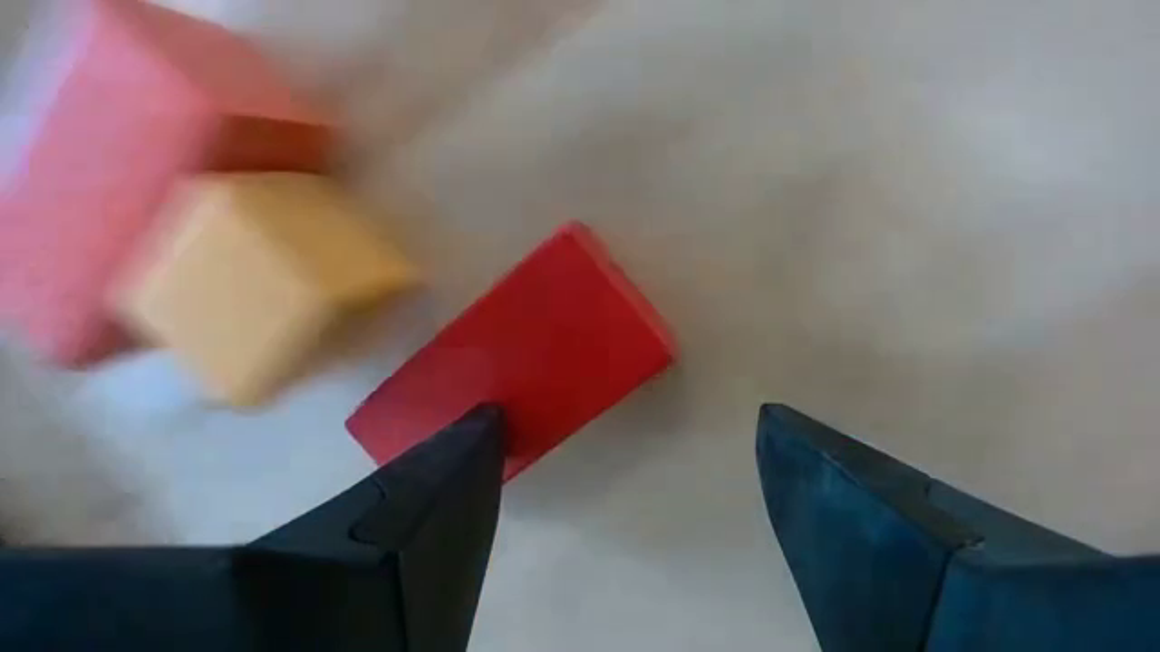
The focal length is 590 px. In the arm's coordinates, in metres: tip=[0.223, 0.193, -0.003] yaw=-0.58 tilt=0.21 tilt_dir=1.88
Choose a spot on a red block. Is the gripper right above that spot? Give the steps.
Red block: pixel (557, 343)
Where the gripper would land: (641, 416)
Gap right in the image ≈ -0.013 m
Gap up in the image ≈ 0.019 m
Image right, in the arm's axes = (cos(yaw), sin(yaw)) = (cos(-0.58), sin(-0.58)) = (0.836, -0.548)
Image up, in the arm's axes = (-sin(yaw), cos(yaw)) = (0.548, 0.836)
Move = gap right · image right + gap up · image up = -0.013 · (0.836, -0.548) + 0.019 · (0.548, 0.836) = (0.000, 0.023) m
New position = tip + move = (0.223, 0.193) + (0.000, 0.023) = (0.223, 0.216) m
Length of the move = √(0.000² + 0.023²) = 0.023 m
Lined up (within 0.02 m)? 0.023 ≥ 0.02, so no
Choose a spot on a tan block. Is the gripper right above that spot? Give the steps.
Tan block: pixel (267, 261)
Where the gripper would land: (641, 416)
Gap right in the image ≈ -0.057 m
Gap up in the image ≈ 0.033 m
Image right, in the arm's axes = (cos(yaw), sin(yaw)) = (cos(-0.58), sin(-0.58)) = (0.836, -0.548)
Image up, in the arm's axes = (-sin(yaw), cos(yaw)) = (0.548, 0.836)
Move = gap right · image right + gap up · image up = -0.057 · (0.836, -0.548) + 0.033 · (0.548, 0.836) = (-0.030, 0.059) m
New position = tip + move = (0.223, 0.193) + (-0.030, 0.059) = (0.193, 0.252) m
Length of the move = √((-0.030)² + 0.059²) = 0.066 m
Lined up (within 0.02 m)? 0.066 ≥ 0.02, so no
